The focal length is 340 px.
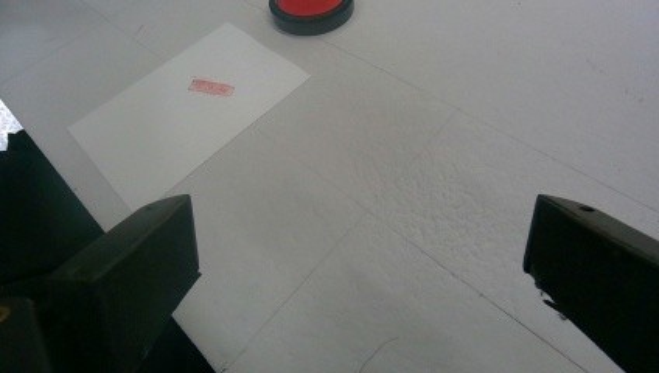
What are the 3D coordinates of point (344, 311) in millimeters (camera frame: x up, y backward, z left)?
(-61, -163, -7)

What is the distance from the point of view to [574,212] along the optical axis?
2.98 inches

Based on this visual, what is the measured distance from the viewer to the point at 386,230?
0.181 metres

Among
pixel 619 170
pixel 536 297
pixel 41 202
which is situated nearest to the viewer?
pixel 536 297

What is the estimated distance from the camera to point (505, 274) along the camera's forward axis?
0.163 metres

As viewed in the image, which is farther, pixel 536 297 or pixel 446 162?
pixel 446 162

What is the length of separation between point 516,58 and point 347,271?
0.188 metres

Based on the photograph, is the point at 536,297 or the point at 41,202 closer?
the point at 536,297

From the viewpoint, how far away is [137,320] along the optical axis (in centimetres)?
6.8

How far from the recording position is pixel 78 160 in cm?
22.7

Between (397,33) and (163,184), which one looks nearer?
(163,184)

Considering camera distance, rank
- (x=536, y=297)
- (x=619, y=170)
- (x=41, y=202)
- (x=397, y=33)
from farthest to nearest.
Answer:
(x=397, y=33)
(x=41, y=202)
(x=619, y=170)
(x=536, y=297)

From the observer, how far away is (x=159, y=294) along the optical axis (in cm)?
7.6

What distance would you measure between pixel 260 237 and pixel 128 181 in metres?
0.100

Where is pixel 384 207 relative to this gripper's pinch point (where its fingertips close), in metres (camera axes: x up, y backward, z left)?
(-0.005, -0.075, -0.022)

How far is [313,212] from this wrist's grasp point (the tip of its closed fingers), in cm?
8.1

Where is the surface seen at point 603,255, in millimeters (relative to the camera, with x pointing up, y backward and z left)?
(-14, -67, -55)

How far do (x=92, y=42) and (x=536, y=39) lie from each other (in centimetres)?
35.7

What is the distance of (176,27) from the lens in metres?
0.289

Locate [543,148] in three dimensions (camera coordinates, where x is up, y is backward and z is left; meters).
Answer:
(0.022, -0.195, -0.125)

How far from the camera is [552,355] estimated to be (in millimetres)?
145

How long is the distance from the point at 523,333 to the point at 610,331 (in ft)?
0.315

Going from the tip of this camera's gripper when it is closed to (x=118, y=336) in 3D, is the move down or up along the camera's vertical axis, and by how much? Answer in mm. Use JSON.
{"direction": "down", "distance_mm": 22}

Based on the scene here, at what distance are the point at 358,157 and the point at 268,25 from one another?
0.152 m

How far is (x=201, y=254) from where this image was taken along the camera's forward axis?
0.607 ft

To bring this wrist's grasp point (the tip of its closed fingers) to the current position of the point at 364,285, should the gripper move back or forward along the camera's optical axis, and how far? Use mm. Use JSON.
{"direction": "forward", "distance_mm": 56}

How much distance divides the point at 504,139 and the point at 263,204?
0.486 ft
